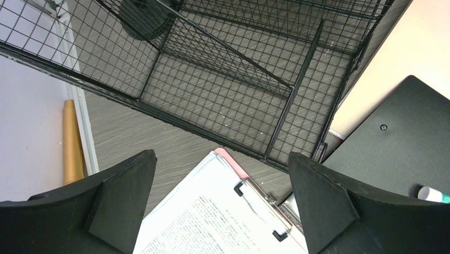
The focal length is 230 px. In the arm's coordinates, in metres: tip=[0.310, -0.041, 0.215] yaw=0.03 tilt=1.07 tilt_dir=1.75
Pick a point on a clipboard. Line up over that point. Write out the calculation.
Clipboard: pixel (212, 211)
Going straight down, the gripper lands at: (256, 162)
Gap right in the picture ≈ -0.066 m
Gap up in the picture ≈ -0.072 m
Picture right, in the arm's axes = (cos(yaw), sin(yaw)) = (cos(0.03), sin(0.03)) = (1.000, 0.030)
Picture up, in the arm's axes = (-sin(yaw), cos(yaw)) = (-0.030, 1.000)
Move = gap right * picture right + gap up * picture up = -0.066 * (1.000, 0.030) + (-0.072) * (-0.030, 1.000) = (-0.064, -0.074) m
New position = tip + move = (0.310, -0.041) + (-0.064, -0.074) = (0.246, -0.115) m
Distance to move = sqrt((-0.064)^2 + (-0.074)^2) = 0.098 m
Lined up before moving (within 0.02 m)? 0.098 >= 0.02, so no
